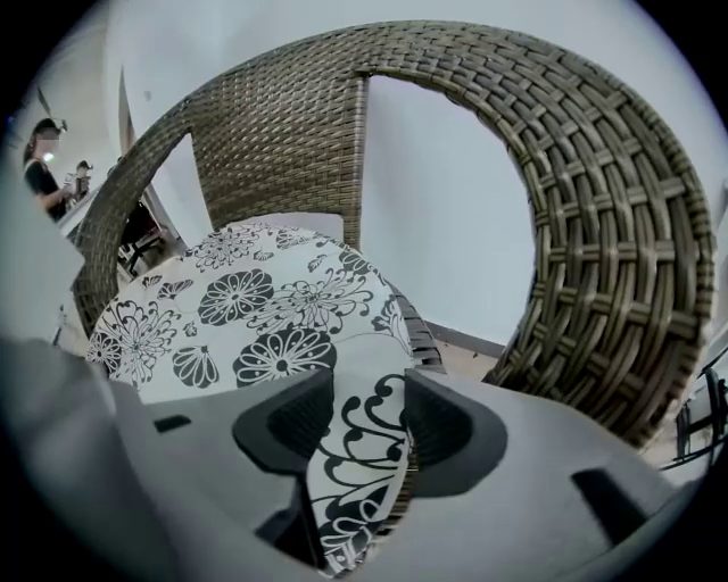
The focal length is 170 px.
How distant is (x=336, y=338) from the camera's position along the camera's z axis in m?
0.122

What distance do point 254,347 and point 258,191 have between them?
210 mm

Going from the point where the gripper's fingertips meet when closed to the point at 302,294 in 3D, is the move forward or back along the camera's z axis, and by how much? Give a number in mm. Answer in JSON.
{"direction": "forward", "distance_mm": 58}

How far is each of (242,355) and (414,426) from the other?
14.0 cm

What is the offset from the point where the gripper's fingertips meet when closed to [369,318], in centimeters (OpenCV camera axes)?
(0.9, -2.7, 2.4)

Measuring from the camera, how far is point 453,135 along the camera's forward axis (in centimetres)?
21.6

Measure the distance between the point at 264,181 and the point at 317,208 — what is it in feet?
0.293

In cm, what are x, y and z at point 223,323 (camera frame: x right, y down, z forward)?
(-14.4, 3.8, 14.2)

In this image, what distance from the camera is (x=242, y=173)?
0.607 feet

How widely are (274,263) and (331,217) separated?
0.308ft

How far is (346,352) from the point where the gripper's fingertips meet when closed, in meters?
0.011

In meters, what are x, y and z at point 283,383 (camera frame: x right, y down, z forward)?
(-0.043, 0.052, 0.078)

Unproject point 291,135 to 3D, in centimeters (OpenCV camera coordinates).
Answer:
(-9.1, -18.4, 16.0)

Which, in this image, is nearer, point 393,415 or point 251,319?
point 393,415

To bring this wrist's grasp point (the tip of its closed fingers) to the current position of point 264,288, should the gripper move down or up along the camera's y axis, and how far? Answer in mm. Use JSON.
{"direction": "up", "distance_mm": 50}

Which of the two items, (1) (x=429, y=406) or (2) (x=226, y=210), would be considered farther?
(2) (x=226, y=210)

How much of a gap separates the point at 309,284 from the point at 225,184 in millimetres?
211

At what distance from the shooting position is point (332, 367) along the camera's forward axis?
0.106 meters

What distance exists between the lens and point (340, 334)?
12.4 centimetres

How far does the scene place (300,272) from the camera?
0.185m

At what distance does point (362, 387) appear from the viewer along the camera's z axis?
0.094 meters

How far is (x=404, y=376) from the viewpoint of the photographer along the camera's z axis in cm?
10.0

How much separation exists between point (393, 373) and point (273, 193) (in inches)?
10.12

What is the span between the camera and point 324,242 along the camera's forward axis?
0.209m

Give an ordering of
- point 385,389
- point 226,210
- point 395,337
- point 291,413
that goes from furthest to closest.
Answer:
1. point 226,210
2. point 395,337
3. point 385,389
4. point 291,413

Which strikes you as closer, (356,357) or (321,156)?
(356,357)

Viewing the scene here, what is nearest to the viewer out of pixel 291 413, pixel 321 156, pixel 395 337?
pixel 291 413
